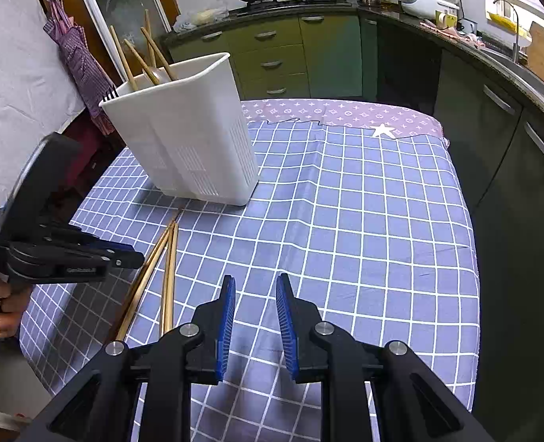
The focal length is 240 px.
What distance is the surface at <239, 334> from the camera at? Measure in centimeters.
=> 19.3
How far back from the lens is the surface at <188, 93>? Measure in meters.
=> 0.158
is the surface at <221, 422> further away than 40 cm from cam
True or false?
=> false
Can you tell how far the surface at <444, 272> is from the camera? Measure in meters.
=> 0.189
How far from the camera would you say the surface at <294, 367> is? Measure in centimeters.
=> 6.5
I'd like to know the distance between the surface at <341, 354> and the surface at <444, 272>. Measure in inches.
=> 7.5
